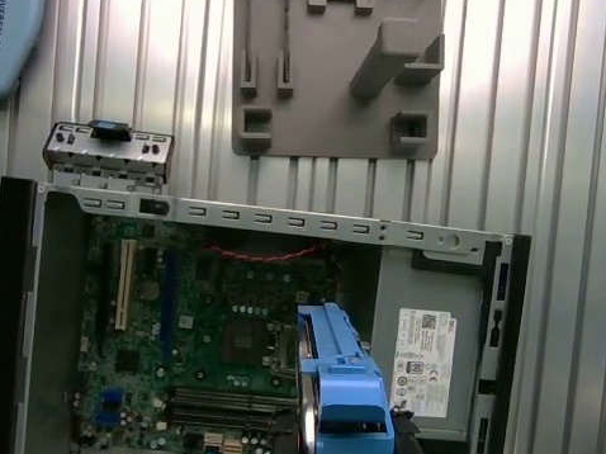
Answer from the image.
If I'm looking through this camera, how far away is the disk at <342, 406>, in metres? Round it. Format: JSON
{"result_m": 0.13}
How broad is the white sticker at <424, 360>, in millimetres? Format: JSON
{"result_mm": 42}
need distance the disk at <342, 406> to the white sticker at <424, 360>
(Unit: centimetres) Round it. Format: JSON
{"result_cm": 24}
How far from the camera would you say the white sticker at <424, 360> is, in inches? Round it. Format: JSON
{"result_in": 14}
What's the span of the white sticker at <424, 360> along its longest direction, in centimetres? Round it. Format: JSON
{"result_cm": 8}
